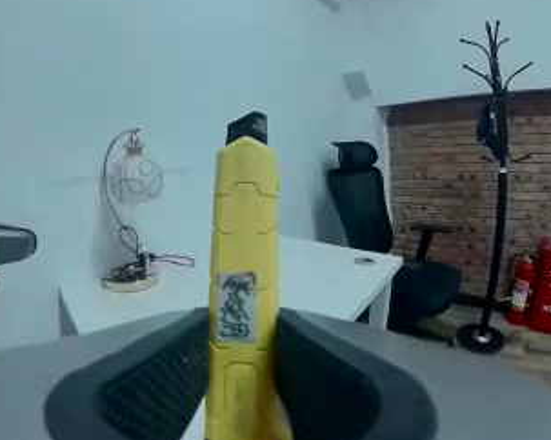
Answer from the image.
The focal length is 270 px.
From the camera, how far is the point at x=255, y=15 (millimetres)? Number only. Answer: 1078
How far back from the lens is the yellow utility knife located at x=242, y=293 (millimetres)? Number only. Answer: 110
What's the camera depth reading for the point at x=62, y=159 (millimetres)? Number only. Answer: 603
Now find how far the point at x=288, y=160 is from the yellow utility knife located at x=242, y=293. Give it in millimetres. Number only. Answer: 1304
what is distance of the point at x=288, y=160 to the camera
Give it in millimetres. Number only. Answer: 1371
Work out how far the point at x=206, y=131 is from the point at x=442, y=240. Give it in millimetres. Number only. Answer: 1868
